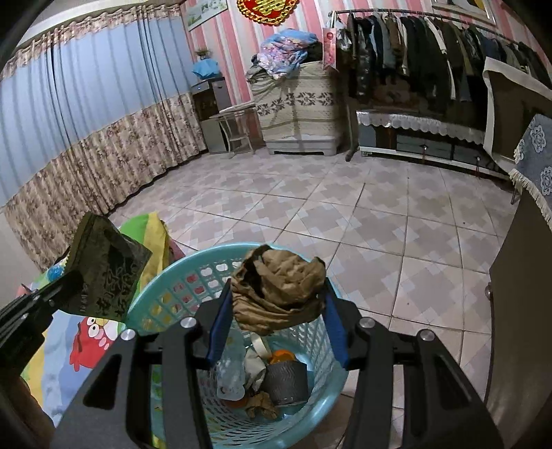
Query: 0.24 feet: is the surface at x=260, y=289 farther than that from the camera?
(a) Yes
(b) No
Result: (a) Yes
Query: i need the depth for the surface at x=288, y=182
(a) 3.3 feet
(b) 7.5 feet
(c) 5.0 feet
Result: (c) 5.0 feet
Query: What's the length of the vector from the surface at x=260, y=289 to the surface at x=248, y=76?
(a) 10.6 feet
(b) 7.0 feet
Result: (b) 7.0 feet
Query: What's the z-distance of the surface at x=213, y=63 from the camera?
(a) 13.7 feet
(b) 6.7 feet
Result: (b) 6.7 feet
